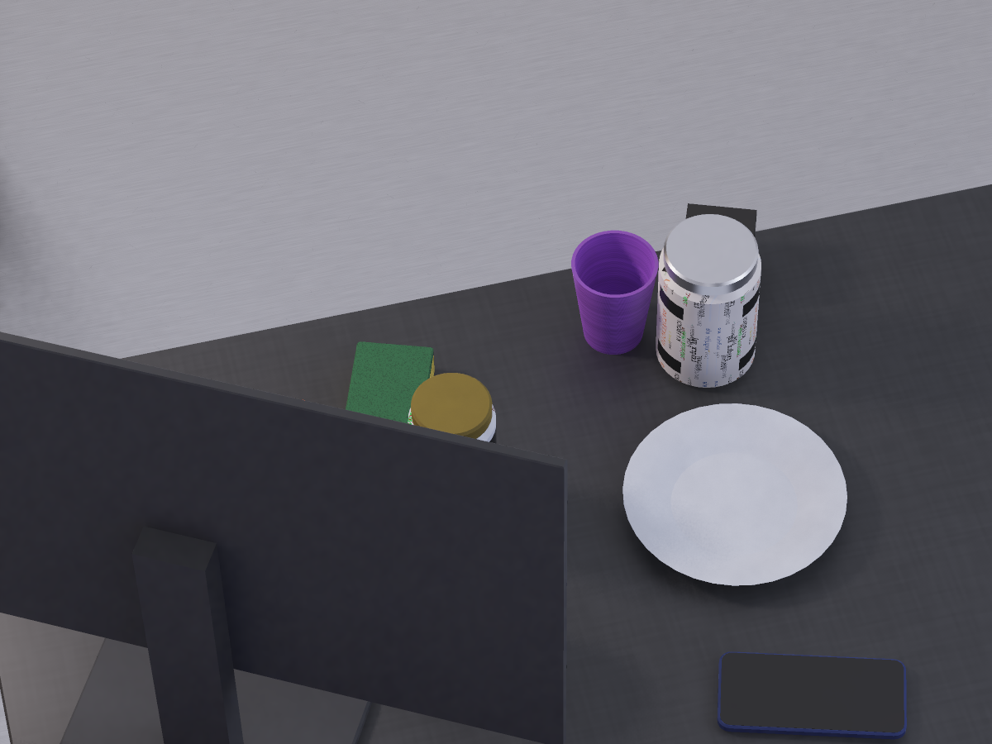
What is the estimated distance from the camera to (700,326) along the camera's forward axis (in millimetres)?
2815

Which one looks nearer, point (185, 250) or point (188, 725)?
point (188, 725)

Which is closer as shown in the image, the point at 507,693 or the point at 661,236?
the point at 507,693

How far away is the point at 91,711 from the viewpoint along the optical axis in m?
2.688

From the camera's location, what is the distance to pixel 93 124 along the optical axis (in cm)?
421.5

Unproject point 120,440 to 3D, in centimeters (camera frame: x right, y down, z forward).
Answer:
(-26.0, 4.7, 238.9)

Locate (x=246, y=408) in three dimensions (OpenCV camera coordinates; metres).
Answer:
(-0.167, 0.025, 2.316)

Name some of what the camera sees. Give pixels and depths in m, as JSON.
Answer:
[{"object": "jar", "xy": [708, 301], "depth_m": 2.791}, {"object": "cup", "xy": [614, 288], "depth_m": 2.919}]

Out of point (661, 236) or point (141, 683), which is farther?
point (661, 236)

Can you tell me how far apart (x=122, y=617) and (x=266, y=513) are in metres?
0.221

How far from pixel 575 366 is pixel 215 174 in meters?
1.345

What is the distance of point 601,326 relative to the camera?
2.874 m

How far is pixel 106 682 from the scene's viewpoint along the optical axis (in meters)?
2.704

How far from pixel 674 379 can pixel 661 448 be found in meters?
0.084

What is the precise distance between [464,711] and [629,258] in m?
0.508

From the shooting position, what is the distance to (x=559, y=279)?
2.960 m

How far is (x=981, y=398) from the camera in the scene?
2.876m

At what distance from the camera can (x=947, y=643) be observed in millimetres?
2728
